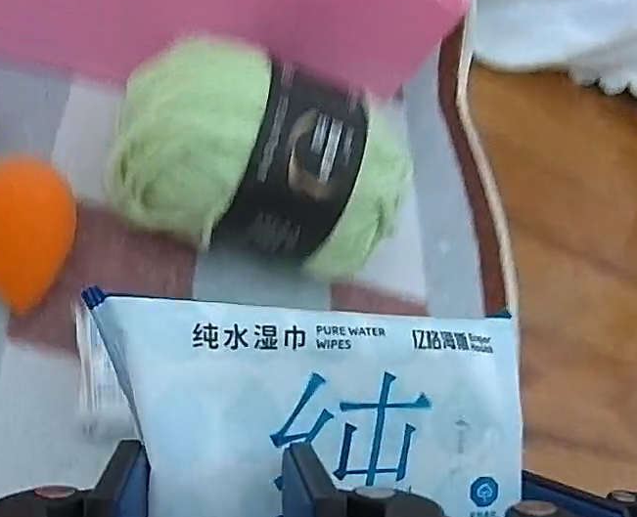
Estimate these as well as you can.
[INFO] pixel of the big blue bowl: not in the image
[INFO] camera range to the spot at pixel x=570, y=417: 39 centimeters
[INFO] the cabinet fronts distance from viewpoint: not in view
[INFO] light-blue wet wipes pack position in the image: x=305, y=363
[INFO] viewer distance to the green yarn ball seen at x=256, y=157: 27 centimeters
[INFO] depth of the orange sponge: 24 centimeters
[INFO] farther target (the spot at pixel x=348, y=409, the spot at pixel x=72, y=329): the spot at pixel x=72, y=329
